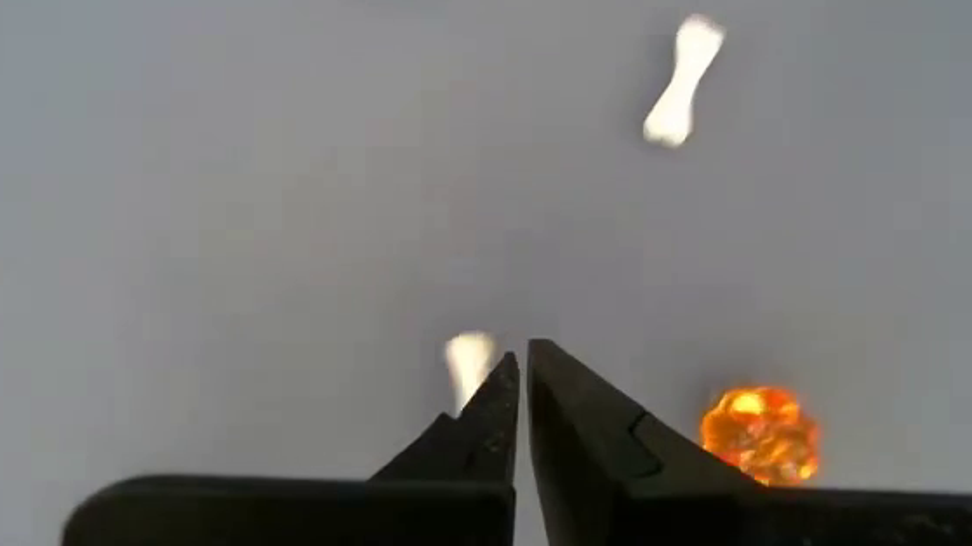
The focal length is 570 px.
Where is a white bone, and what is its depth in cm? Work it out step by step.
Position in the image: (682, 80)
Edges: (660, 144), (707, 20)
Apparent span = sqrt((707 - 660)^2 + (144 - 20)^2) = 133 px
True span ≈ 2.7 cm
Distance from the camera = focal length * true span / apparent span = 570 * 2.7 / 133 = 11.6 cm
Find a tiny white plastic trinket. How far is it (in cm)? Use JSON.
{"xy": [466, 364], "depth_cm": 12.0}
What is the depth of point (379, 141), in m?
0.119
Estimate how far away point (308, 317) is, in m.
0.120
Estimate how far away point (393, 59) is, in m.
0.119
